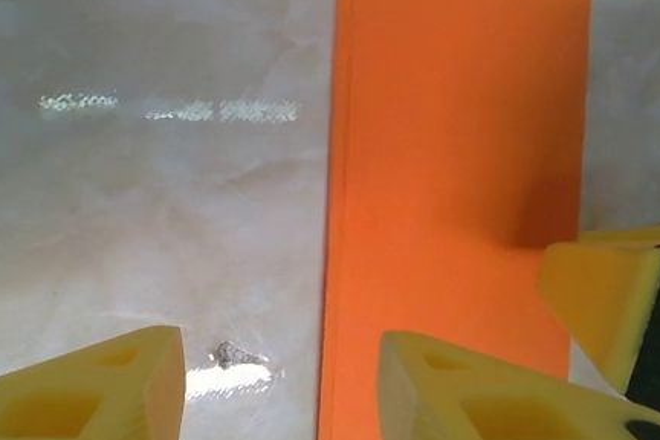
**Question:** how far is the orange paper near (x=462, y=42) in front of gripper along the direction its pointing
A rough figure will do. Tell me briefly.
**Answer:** The approach-axis offset between the TCP and the orange paper near (x=462, y=42) is 10 centimeters.

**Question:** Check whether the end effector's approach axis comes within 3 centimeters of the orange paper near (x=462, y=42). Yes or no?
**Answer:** no

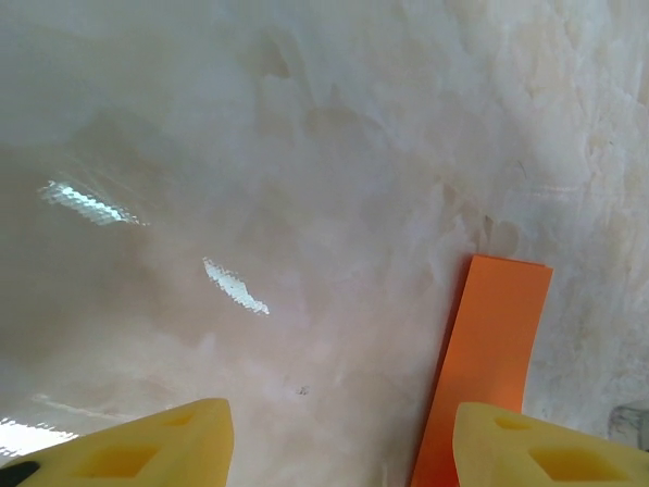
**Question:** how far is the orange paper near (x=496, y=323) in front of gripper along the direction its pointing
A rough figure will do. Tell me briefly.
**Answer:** The approach-axis offset between the TCP and the orange paper near (x=496, y=323) is 12 centimeters.

